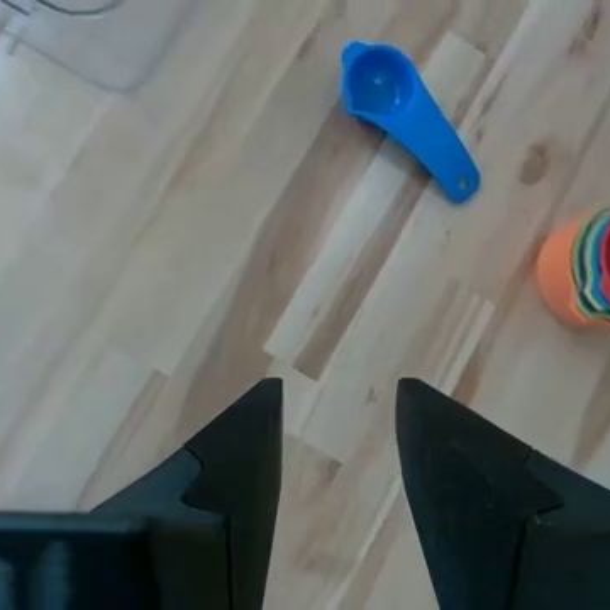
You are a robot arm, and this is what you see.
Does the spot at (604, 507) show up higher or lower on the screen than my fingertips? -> lower
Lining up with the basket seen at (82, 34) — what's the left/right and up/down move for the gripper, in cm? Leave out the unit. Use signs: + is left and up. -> [16.3, 10.7]
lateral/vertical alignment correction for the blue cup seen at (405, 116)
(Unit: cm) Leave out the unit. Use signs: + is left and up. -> [-6.5, 5.2]
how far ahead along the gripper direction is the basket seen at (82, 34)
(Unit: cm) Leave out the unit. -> 33.1
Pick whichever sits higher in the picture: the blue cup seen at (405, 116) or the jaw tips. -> the blue cup seen at (405, 116)
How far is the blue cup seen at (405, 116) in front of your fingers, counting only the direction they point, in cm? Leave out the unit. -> 30.9
